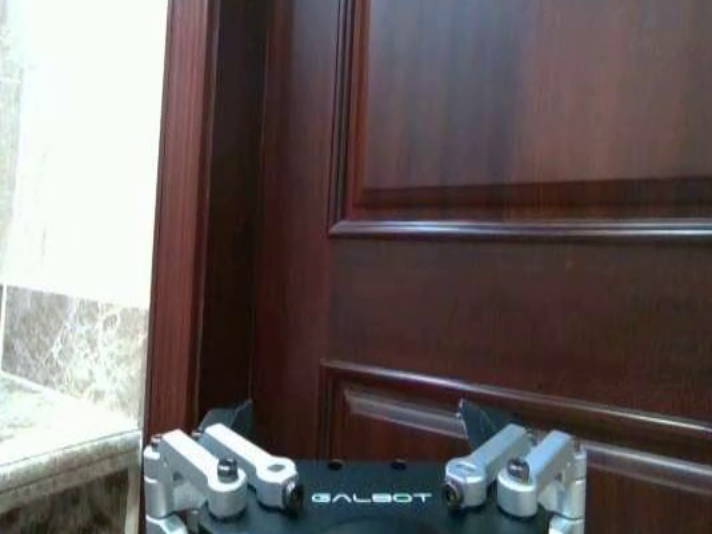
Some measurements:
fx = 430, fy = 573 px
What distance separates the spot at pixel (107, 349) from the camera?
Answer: 58.1 centimetres.
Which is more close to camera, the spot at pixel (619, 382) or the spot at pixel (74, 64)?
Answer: The spot at pixel (619, 382).
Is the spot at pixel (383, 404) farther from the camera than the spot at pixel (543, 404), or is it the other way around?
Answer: The spot at pixel (383, 404).
